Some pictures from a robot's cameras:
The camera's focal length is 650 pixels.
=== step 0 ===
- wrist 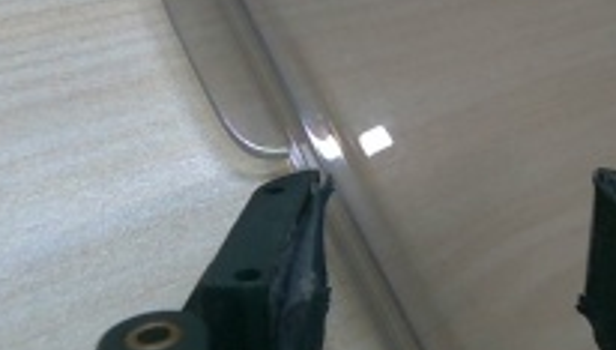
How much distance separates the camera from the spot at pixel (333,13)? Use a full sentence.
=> The range from the camera to the spot at pixel (333,13) is 136 mm.
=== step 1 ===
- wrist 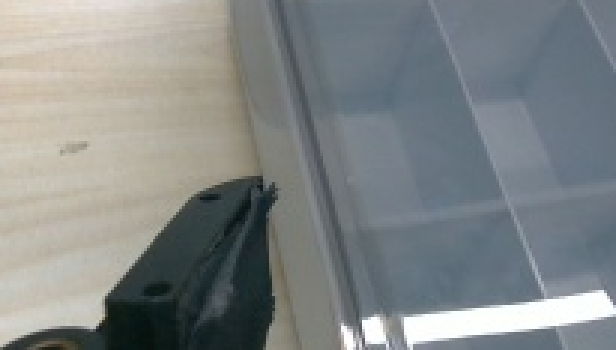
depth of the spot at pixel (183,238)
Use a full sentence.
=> From the lens, the spot at pixel (183,238) is about 83 mm away.
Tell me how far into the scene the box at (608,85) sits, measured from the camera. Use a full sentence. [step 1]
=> As far as I can tell, the box at (608,85) is 208 mm from the camera.
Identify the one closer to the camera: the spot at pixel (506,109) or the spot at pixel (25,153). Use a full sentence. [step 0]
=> Weighing the spot at pixel (506,109) against the spot at pixel (25,153) for camera distance, the nearer is the spot at pixel (25,153).
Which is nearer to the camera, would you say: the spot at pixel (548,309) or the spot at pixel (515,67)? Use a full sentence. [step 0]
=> Out of the spot at pixel (548,309) and the spot at pixel (515,67), closest to the camera is the spot at pixel (548,309).
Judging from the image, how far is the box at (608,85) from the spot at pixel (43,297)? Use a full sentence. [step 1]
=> The vector from the box at (608,85) to the spot at pixel (43,297) has a length of 192 mm.
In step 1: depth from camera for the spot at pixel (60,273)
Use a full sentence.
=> From the lens, the spot at pixel (60,273) is about 212 mm away.
